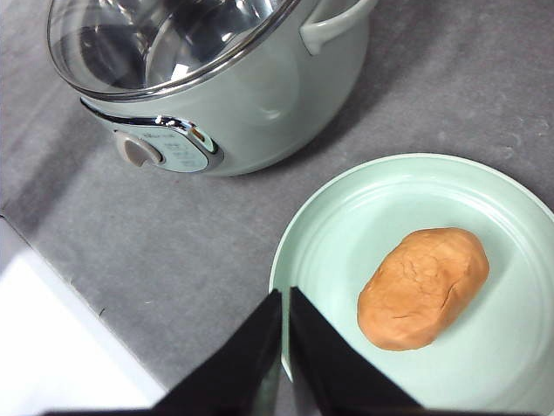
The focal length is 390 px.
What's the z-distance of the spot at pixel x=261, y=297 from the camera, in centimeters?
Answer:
Along the camera's viewing axis, the spot at pixel x=261, y=297 is 32.3 centimeters out.
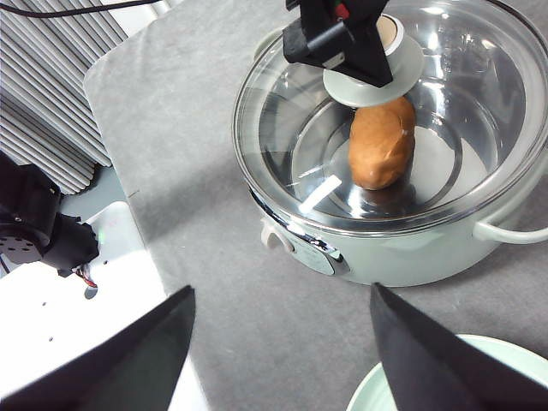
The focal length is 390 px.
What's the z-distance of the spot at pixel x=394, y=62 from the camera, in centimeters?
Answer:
Along the camera's viewing axis, the spot at pixel x=394, y=62 is 25.4 centimeters out.
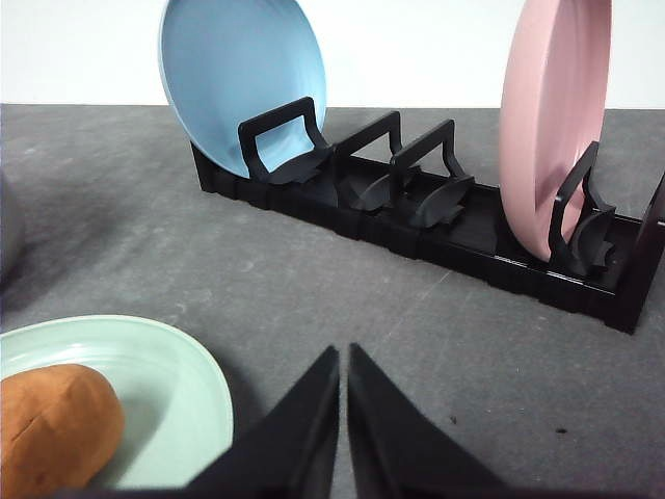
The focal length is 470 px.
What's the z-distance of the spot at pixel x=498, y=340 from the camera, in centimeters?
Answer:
Along the camera's viewing axis, the spot at pixel x=498, y=340 is 29.5 centimeters out.
